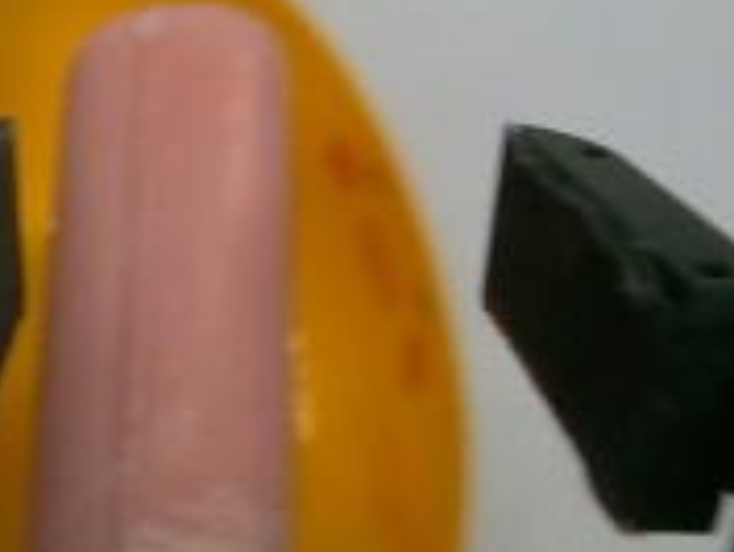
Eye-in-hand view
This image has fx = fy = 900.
Comparing the spot at 516,267 with the spot at 429,375, the object at greater depth is the spot at 429,375.
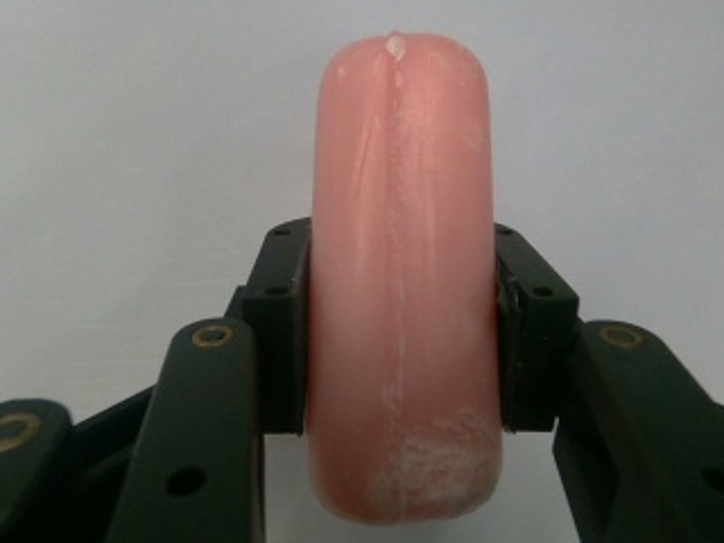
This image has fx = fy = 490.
Comparing the spot at 50,388 with the spot at 444,220, the object at greater depth is the spot at 50,388.
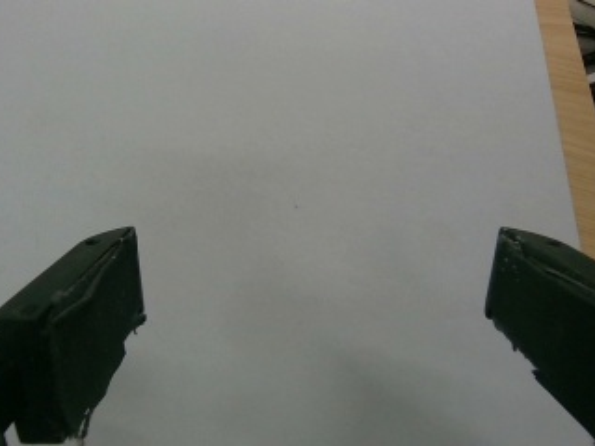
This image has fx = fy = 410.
Comparing the spot at 125,103 with the spot at 376,249, the object at greater depth is the spot at 125,103.
